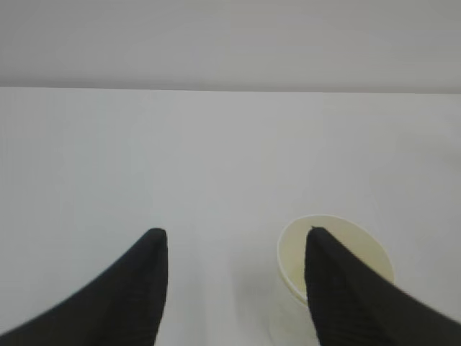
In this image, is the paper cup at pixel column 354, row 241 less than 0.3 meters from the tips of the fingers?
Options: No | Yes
Yes
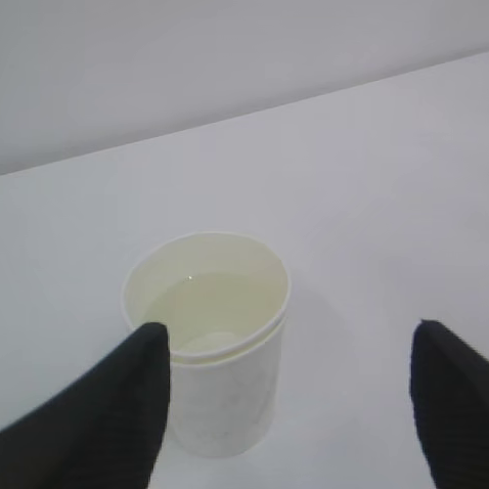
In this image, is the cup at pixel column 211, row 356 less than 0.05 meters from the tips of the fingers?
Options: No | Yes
No
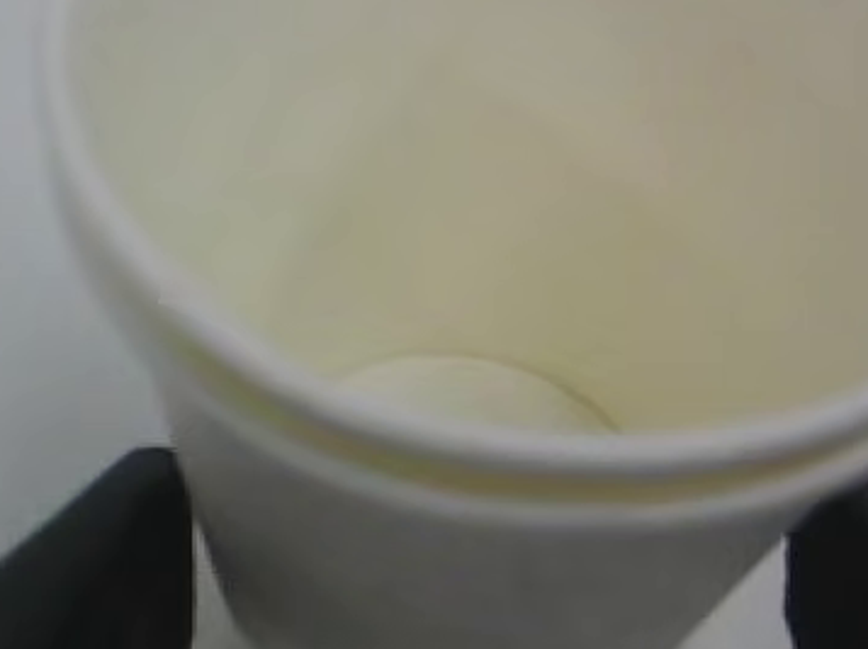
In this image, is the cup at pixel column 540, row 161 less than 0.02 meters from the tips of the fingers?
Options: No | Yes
No
